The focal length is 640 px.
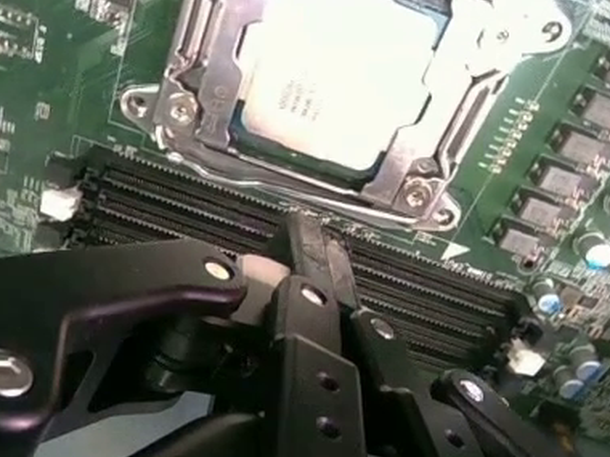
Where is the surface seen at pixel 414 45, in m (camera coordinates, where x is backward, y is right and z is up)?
(-0.164, 0.027, 0.045)

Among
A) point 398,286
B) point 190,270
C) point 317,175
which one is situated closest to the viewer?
point 190,270

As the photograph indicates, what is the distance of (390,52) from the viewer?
16.5 centimetres

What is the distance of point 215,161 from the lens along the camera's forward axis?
18.4 cm

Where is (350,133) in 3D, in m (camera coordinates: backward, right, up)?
(-0.174, 0.012, 0.025)

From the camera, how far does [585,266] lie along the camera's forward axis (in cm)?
20.2

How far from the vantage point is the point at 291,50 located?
0.165m

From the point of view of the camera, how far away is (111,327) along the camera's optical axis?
0.092 metres

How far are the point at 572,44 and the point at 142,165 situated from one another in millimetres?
120

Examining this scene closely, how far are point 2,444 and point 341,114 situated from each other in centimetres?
12.7

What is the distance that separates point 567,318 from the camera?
0.693 ft

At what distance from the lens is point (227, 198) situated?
191mm

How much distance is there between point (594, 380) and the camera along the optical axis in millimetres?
223

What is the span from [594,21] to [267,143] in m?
0.088

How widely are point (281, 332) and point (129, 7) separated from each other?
0.106 metres

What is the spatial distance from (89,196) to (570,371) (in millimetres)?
166

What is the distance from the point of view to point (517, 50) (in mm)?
168

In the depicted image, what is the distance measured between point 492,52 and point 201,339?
0.108 meters

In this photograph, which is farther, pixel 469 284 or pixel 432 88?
pixel 469 284

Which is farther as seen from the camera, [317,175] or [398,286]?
[398,286]

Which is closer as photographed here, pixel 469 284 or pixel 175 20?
pixel 175 20

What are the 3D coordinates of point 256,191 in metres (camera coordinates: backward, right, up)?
(-0.190, -0.015, 0.011)

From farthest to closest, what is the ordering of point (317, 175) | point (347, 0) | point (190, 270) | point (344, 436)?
point (317, 175) > point (347, 0) > point (190, 270) > point (344, 436)
